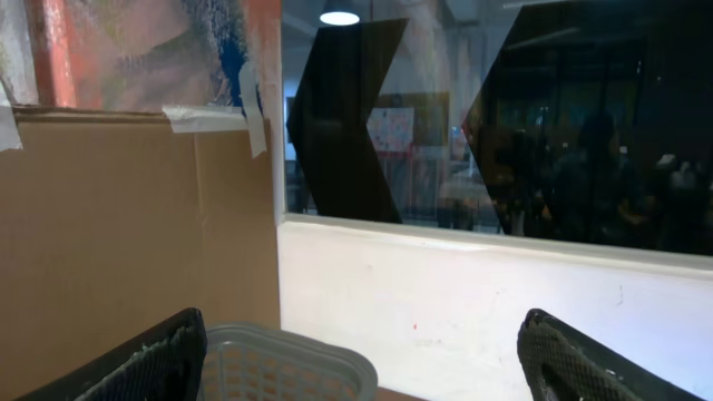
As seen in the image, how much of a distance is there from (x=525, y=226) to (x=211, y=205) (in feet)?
1.986

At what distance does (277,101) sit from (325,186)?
22.6cm

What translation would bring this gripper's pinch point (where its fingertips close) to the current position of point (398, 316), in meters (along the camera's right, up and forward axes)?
(0.086, -0.220, 0.693)

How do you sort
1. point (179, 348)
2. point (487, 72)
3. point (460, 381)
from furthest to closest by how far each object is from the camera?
point (460, 381), point (487, 72), point (179, 348)

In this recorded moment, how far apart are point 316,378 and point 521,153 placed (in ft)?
1.759

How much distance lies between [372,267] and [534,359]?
0.717 meters

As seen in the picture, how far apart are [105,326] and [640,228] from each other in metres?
0.880

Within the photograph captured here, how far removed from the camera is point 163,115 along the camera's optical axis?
1.873 feet

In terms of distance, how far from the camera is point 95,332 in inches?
19.51

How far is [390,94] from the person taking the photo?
767mm

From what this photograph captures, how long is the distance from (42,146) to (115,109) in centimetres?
10.7

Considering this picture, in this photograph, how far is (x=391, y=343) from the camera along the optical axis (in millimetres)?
804

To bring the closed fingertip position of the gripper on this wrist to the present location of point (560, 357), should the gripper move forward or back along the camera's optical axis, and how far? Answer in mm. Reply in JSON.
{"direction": "back", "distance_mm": 20}

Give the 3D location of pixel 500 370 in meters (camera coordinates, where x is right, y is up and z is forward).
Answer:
(0.283, -0.340, 0.718)

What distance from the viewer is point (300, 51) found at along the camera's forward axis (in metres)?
0.831

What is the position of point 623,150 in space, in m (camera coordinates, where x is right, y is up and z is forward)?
(0.464, 0.087, 0.629)

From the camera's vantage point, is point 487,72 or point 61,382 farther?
point 487,72

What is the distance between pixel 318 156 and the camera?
856 millimetres

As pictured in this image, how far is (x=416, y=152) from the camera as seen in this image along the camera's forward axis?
0.767 meters

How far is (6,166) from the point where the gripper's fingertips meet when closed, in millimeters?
502

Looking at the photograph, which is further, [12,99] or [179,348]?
[12,99]

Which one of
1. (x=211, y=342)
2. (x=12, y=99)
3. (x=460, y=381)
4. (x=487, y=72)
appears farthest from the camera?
(x=460, y=381)

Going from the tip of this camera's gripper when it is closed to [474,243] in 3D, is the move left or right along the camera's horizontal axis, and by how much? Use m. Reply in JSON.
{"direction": "right", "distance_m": 0.227}

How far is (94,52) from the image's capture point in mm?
480

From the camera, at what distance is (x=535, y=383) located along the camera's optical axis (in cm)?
8.7

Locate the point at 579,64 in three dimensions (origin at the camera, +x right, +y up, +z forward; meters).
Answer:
(0.389, 0.240, 0.632)

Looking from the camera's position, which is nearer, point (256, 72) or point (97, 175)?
point (97, 175)
